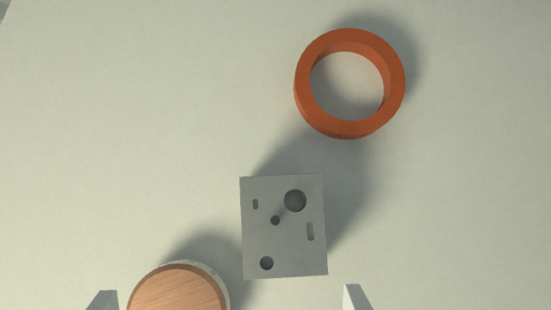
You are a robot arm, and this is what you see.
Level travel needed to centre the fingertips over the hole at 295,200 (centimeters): 5
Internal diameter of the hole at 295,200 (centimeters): 2
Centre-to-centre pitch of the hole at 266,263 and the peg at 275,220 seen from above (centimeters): 3
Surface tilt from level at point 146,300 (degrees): 0
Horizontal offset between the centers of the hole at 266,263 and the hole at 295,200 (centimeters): 5
